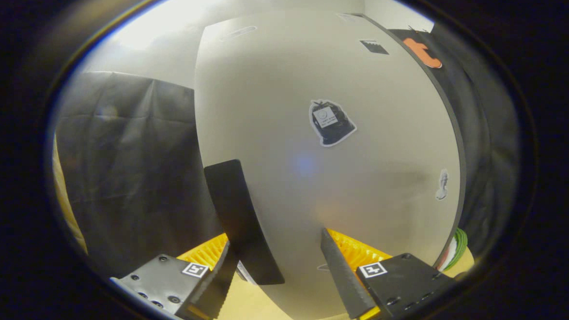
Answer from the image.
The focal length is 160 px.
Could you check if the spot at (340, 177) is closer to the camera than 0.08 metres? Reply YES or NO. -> NO.
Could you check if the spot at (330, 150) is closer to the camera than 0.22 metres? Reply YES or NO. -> YES.
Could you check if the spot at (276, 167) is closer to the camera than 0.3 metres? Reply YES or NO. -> YES.
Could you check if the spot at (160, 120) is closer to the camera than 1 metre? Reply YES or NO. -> YES.
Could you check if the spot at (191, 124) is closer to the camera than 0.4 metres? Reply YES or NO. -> NO.
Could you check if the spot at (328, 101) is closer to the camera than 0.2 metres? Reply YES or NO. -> YES.
